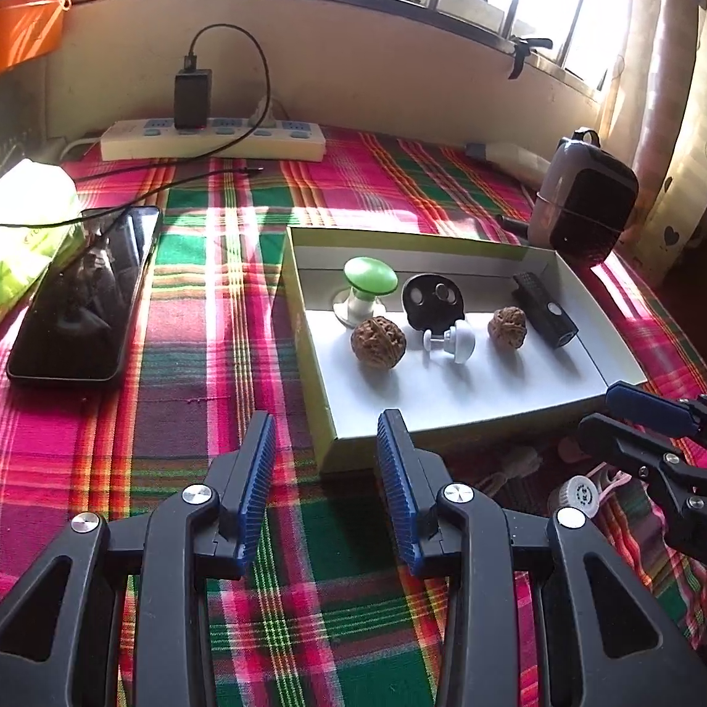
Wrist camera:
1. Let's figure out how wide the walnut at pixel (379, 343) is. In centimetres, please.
2.9 cm.
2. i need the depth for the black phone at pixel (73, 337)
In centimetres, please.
18.0 cm.
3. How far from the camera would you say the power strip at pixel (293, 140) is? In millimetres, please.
380 mm.
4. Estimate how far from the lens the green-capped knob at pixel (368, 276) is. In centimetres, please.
21.7 cm.
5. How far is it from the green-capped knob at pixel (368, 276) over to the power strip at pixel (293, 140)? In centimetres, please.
24.5 cm.
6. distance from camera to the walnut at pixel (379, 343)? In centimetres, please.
19.7 cm.
